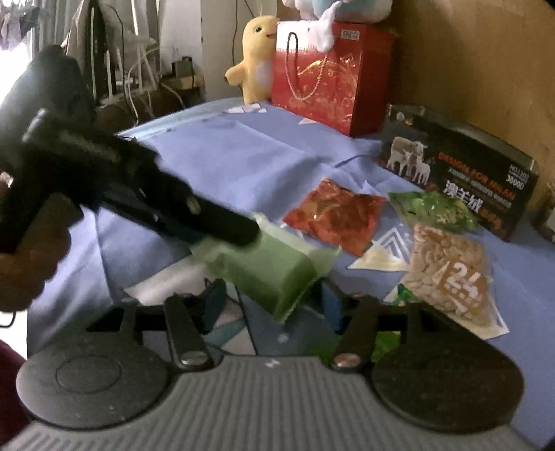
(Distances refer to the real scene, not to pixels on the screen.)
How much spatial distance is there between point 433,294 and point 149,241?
0.725ft

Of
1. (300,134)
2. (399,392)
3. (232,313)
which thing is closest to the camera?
(399,392)

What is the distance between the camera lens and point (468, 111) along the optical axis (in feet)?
1.020

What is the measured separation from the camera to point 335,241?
193 mm

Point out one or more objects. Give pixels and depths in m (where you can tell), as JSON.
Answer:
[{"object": "yellow plush", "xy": [253, 62], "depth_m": 0.477}, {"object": "red packet", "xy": [336, 215], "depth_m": 0.209}, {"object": "black box", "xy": [461, 170], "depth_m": 0.216}, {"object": "pale green snack packet", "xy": [274, 270], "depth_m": 0.144}, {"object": "red gift bag", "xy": [330, 76], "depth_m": 0.370}, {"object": "clear nut packet", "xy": [451, 270]}]

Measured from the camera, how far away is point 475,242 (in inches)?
6.94

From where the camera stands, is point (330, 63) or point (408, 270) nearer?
point (408, 270)

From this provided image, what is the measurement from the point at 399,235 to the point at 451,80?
13.26 inches

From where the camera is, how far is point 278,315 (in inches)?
5.46

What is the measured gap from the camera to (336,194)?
23.1 cm

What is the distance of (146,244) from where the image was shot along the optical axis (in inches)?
7.76

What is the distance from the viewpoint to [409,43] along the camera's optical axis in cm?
32.9

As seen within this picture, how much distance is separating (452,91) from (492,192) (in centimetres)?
24.3

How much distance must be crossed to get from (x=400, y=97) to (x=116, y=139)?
0.480 m

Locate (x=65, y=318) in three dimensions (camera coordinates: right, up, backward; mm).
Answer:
(-152, -70, -136)

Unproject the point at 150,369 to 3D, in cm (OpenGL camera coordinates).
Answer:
(-2.9, -3.4, -4.9)

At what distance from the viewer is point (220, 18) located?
21.67 inches

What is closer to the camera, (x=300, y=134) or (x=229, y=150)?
(x=229, y=150)
